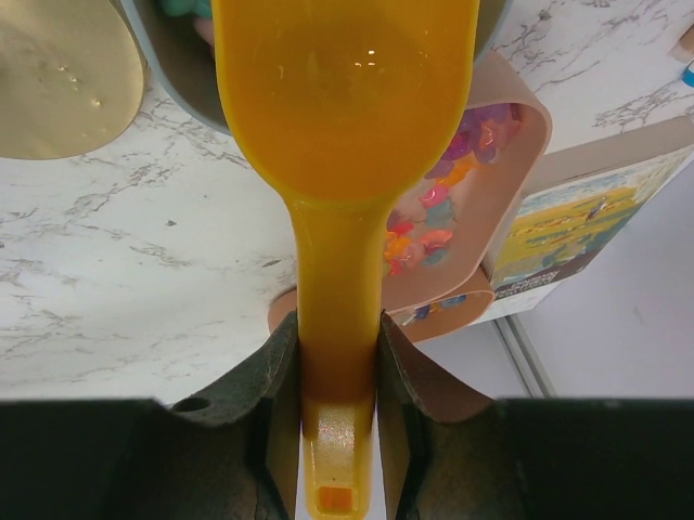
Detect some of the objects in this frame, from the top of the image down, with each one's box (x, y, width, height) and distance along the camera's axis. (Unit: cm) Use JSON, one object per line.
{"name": "beige plate", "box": [0, 0, 146, 159], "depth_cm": 13.4}
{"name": "colorful gummy candy", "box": [474, 103, 37, 20], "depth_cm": 18.6}
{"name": "colorful gummy candy", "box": [478, 120, 20, 30], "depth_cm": 19.5}
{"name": "colorful gummy candy", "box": [442, 132, 30, 28], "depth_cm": 20.6}
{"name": "colorful gummy candy", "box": [425, 159, 30, 20], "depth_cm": 22.6}
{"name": "colorful gummy candy", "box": [435, 161, 37, 26], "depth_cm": 22.8}
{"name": "colorful gummy candy", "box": [419, 184, 30, 25], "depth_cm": 24.7}
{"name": "colorful gummy candy", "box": [425, 198, 28, 29], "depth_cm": 26.6}
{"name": "colorful gummy candy", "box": [389, 221, 25, 15], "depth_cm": 26.7}
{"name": "colorful gummy candy", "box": [420, 230, 32, 22], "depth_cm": 28.6}
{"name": "colorful gummy candy", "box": [384, 236, 28, 25], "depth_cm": 28.3}
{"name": "colorful gummy candy", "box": [402, 243, 24, 26], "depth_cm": 29.4}
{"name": "colorful gummy candy", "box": [422, 248, 26, 18], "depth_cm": 30.0}
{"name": "colorful gummy candy", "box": [388, 260, 16, 15], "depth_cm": 30.5}

